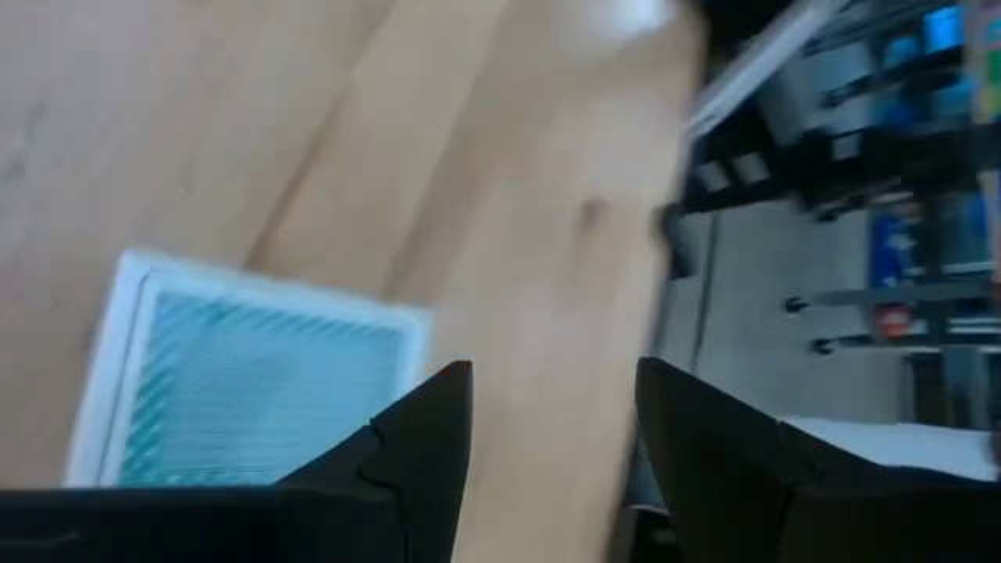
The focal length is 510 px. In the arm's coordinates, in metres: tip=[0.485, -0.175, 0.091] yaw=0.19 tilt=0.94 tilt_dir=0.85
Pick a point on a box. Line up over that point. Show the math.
Box: pixel (252, 376)
Spot straight below the gripper: (366, 375)
Gap right in the picture ≈ -0.034 m
Gap up in the picture ≈ -0.001 m
Picture right, in the arm's axes = (cos(yaw), sin(yaw)) = (cos(0.19), sin(0.19)) = (0.982, 0.189)
Picture up, in the arm's axes = (-sin(yaw), cos(yaw)) = (-0.189, 0.982)
Move = gap right · picture right + gap up · picture up = -0.034 · (0.982, 0.189) + (-0.001) · (-0.189, 0.982) = (-0.033, -0.007) m
New position = tip + move = (0.485, -0.175) + (-0.033, -0.007) = (0.452, -0.182) m
Distance to move = √((-0.033)² + (-0.007)²) = 0.034 m
Lined up to begin with (within 0.02 m)? 0.034 ≥ 0.02, so no
